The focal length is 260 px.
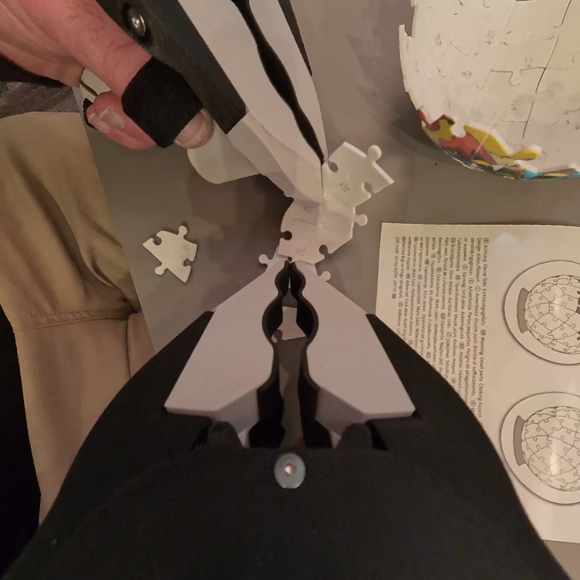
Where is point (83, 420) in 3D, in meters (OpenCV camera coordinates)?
(-0.143, 0.091, 0.181)

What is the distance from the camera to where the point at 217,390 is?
6.8 centimetres

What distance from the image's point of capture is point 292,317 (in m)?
0.157

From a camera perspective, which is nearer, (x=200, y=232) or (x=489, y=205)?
(x=489, y=205)

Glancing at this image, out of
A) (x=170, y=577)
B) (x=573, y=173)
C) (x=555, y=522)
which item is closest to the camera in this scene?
(x=170, y=577)

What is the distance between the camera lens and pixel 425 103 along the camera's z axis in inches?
5.05

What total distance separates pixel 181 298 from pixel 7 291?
123 mm

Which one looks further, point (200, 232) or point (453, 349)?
point (200, 232)

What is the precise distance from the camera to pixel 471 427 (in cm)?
6.1

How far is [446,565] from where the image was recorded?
0.039 m

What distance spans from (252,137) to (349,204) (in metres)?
0.056

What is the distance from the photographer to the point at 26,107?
1131mm

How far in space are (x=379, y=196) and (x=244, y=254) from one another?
88 millimetres

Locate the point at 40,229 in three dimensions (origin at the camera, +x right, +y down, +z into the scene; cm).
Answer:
(-19.6, -4.8, 20.5)

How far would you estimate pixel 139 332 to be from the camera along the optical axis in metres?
0.227

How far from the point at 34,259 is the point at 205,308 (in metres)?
0.146

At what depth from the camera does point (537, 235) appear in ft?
0.450

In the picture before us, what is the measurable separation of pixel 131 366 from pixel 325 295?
0.598 feet

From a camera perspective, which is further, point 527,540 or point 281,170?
point 281,170

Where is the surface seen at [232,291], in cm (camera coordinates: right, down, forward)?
(-3.6, 0.1, 16.5)

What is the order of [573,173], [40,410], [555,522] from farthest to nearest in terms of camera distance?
[40,410]
[555,522]
[573,173]

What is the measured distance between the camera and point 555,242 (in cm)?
13.6

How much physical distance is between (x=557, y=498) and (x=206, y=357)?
17.8cm
